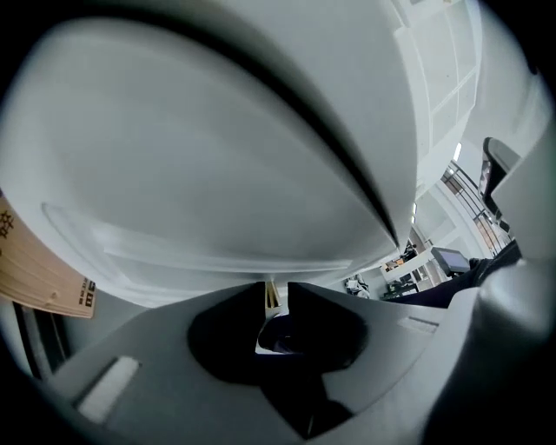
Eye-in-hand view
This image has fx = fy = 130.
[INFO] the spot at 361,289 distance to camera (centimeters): 131.6
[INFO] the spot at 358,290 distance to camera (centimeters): 131.6
